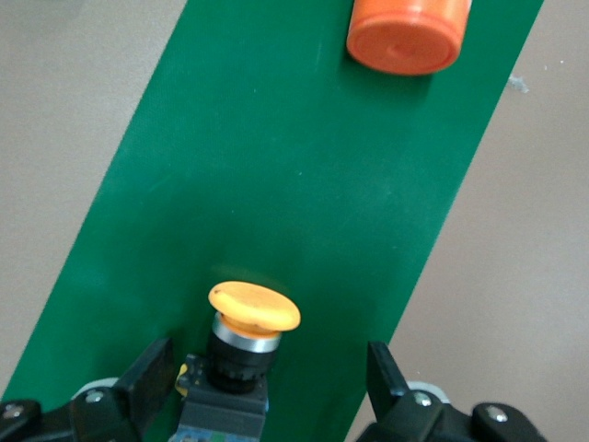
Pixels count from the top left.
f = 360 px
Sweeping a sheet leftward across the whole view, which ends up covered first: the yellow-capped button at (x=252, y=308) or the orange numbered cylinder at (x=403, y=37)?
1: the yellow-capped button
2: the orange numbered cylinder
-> 2
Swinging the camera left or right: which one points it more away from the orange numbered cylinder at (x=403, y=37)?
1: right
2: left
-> 2
